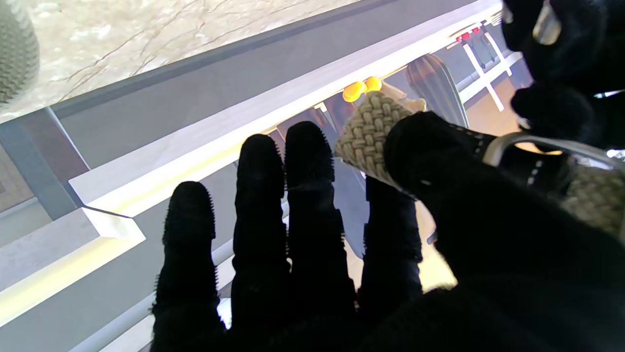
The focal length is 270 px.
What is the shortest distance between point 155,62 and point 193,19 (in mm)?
88

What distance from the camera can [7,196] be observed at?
27.2cm

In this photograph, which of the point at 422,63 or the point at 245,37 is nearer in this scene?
the point at 245,37

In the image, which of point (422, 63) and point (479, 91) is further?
point (479, 91)

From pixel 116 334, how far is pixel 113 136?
0.223 meters

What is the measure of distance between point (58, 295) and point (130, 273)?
0.215ft

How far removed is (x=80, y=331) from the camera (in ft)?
0.910

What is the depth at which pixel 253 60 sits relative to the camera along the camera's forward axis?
1.345ft

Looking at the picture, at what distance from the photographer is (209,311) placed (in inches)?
3.79

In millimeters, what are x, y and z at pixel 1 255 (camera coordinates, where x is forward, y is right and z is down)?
(261, -311, 79)

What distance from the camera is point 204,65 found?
0.377 meters

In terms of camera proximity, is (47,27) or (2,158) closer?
(47,27)

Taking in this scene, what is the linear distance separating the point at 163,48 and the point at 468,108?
62.1 centimetres

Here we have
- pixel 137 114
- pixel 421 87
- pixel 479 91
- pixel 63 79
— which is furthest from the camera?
pixel 479 91

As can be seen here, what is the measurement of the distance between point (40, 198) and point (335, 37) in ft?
1.560

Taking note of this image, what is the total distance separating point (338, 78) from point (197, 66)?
22.7 centimetres

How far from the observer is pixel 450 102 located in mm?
592

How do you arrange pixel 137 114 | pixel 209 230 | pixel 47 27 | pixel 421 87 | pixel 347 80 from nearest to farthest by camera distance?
pixel 209 230, pixel 47 27, pixel 137 114, pixel 347 80, pixel 421 87

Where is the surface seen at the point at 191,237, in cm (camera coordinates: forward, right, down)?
(10.9, -4.9, 2.5)

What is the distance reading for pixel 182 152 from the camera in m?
0.347

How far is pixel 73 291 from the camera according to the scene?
11.04 inches

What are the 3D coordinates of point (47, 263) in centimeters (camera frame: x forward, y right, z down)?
(27.5, -27.6, 9.1)

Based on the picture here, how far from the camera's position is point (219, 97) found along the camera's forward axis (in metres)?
0.379
